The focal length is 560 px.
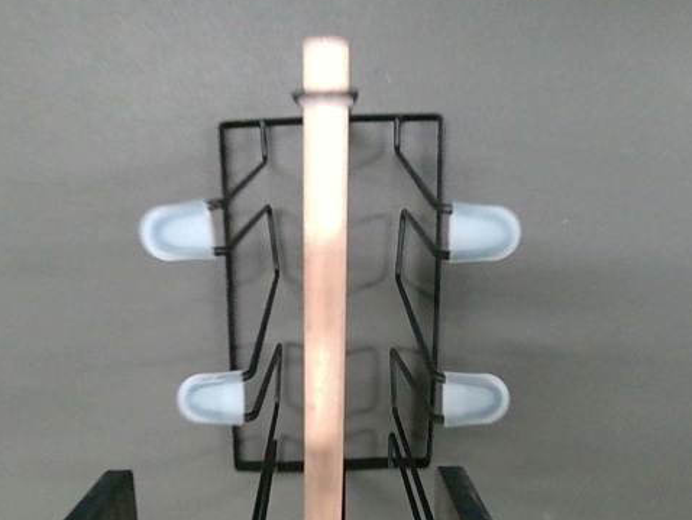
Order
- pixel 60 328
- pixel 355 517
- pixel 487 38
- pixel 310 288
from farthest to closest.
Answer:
pixel 355 517 → pixel 60 328 → pixel 487 38 → pixel 310 288

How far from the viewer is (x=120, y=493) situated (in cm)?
13.7

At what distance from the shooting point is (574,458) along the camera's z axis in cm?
38.2

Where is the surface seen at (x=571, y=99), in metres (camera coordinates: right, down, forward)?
(0.134, -0.095, 0.345)

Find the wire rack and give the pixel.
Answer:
(400, 119)

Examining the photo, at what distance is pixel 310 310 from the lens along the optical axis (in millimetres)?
176

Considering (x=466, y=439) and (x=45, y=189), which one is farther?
(x=466, y=439)

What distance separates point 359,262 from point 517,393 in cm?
13.8

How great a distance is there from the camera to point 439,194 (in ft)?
1.156

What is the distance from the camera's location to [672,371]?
1.225 ft

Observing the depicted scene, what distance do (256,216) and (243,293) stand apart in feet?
0.167

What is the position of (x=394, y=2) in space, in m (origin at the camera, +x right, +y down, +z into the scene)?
(0.028, -0.148, 0.335)

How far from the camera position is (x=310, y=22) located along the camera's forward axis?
1.100ft

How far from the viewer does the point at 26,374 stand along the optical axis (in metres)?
0.366

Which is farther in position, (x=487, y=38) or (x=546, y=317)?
(x=546, y=317)

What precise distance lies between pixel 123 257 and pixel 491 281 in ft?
0.774

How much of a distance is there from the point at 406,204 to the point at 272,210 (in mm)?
83

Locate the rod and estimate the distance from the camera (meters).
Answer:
(325, 335), 0.176 meters

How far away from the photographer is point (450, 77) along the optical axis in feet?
1.121
